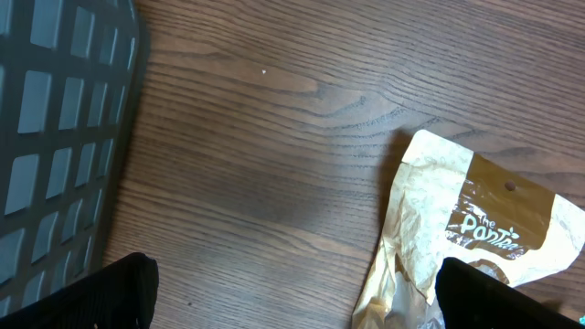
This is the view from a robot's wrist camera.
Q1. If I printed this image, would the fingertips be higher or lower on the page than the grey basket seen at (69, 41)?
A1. lower

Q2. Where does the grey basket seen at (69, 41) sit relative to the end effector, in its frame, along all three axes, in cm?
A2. left by 10.1 cm; up by 6.4 cm; forward by 7.4 cm

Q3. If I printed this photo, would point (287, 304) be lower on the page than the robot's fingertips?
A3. yes

